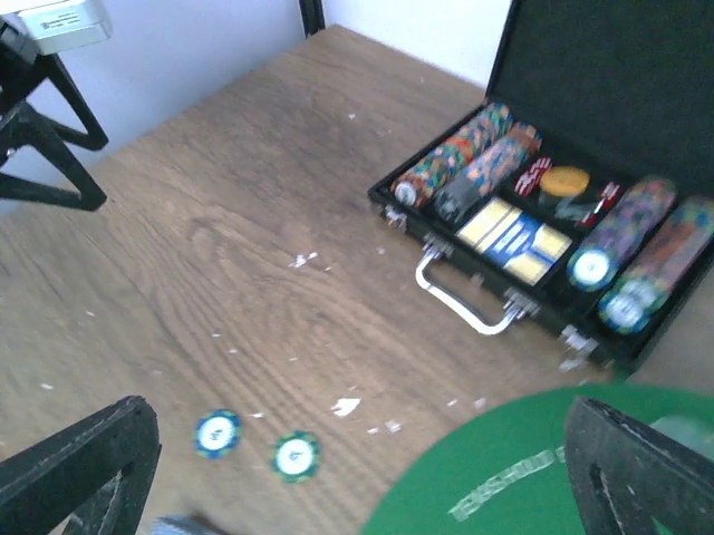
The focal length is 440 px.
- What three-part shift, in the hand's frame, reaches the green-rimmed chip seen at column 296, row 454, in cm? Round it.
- Left: 5 cm, down: 21 cm, forward: 18 cm
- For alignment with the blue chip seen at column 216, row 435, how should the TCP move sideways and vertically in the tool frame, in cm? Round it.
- Left: 12 cm, down: 21 cm
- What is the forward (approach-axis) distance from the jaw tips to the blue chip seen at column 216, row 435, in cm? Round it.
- 20 cm
